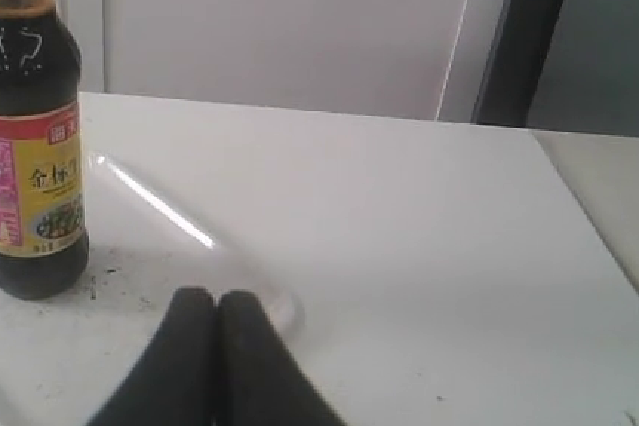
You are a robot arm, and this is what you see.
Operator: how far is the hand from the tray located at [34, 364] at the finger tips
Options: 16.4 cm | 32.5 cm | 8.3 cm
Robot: 32.5 cm
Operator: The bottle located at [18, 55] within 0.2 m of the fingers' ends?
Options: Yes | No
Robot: No
